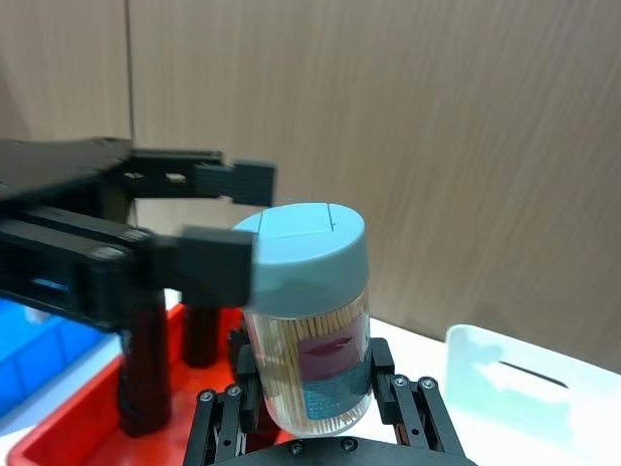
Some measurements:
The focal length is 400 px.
Compare point (x=502, y=403) with point (x=269, y=359): which one is closer to the camera?
=> point (x=269, y=359)
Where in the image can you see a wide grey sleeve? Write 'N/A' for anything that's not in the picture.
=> N/A
Please tell me the depth of point (x=537, y=385) as seen from the camera. Measure in mm. Roughly is fine. Write numbers in words.
=> four hundred eight millimetres
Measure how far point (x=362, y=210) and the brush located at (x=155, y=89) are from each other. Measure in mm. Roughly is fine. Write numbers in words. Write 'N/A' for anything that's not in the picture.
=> N/A
Find the pale blue round lid and give the pixel. Write 'N/A' for anything that's not in the picture.
=> (x=302, y=291)
